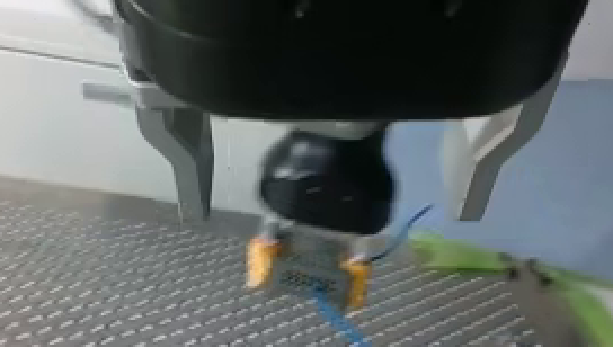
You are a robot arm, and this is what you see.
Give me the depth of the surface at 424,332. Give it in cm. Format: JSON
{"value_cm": 51.1}
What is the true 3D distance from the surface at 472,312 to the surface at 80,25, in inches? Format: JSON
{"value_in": 36.2}
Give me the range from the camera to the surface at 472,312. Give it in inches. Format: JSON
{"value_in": 21.8}
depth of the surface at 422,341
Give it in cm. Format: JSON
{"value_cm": 49.6}
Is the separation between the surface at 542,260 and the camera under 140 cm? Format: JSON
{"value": true}
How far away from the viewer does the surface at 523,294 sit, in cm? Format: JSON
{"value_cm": 60.4}
